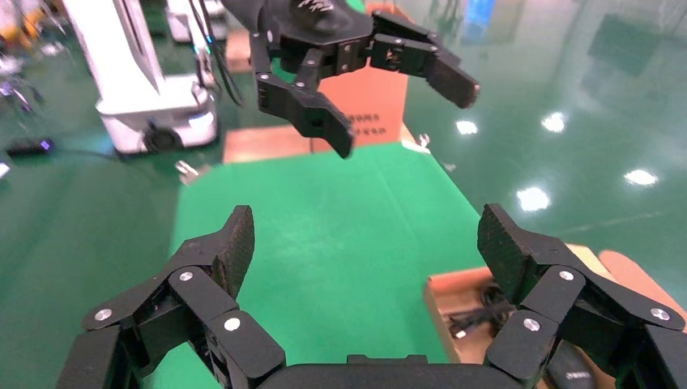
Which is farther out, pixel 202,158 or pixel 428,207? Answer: Pixel 202,158 sits farther back.
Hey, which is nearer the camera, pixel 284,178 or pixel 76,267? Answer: The nearer one is pixel 284,178.
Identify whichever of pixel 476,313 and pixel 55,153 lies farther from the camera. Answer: Pixel 55,153 is deeper.
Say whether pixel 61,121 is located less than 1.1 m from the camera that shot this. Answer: No.
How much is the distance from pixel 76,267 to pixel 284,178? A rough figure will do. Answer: Somewhere around 1.3 m.
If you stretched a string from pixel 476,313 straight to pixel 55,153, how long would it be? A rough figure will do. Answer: roughly 2.6 m
